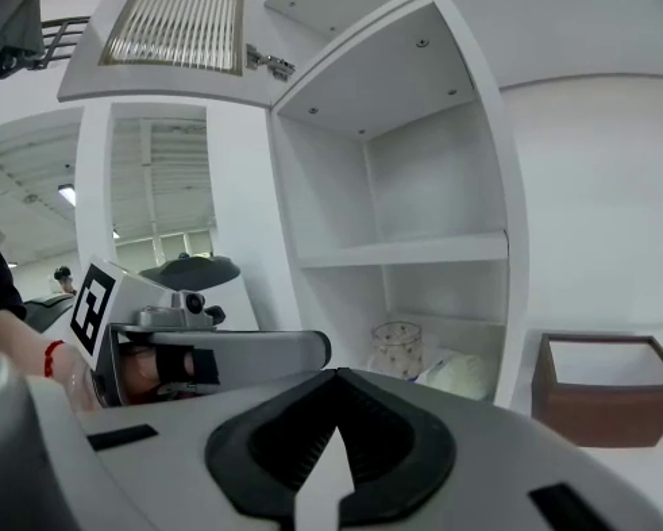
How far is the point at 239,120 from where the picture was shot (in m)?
0.917

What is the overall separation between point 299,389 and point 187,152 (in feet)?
10.123

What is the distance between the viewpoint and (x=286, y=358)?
4.15 inches

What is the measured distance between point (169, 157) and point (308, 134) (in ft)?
9.483

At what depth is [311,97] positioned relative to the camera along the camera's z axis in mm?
248

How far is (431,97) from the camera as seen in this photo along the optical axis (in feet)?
0.848

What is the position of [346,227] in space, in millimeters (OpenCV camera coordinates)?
(28, -71, 376)

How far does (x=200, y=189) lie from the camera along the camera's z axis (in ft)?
10.637

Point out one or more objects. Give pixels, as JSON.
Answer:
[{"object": "glass", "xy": [397, 345]}]

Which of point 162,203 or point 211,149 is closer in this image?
point 211,149

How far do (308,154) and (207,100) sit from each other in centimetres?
180.9

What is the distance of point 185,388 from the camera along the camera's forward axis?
0.313 feet

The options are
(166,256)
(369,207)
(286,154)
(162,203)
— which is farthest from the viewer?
(166,256)

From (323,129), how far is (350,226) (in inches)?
7.44

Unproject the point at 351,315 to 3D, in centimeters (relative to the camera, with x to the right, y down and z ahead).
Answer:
(3.9, 9.5, 38.1)

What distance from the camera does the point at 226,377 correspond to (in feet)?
0.310

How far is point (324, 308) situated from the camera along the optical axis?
33.4 cm

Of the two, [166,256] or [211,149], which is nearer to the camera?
[211,149]
